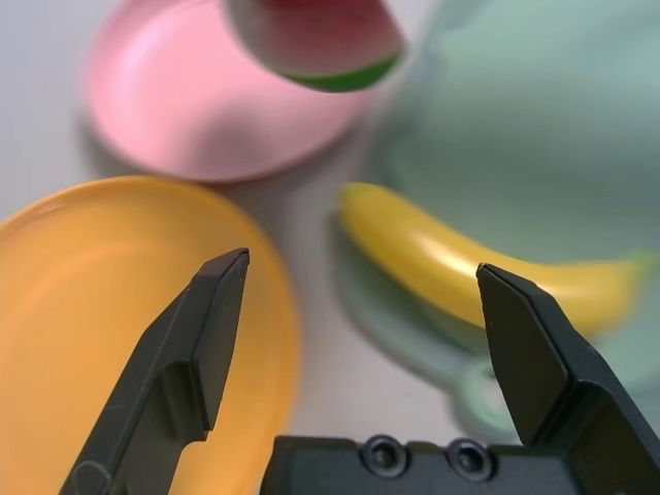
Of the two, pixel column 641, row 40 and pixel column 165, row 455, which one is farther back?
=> pixel column 641, row 40
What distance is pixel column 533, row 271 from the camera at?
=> 17.7 cm
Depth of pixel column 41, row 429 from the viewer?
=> 20.5 cm
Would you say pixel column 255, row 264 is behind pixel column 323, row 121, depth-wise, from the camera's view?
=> no
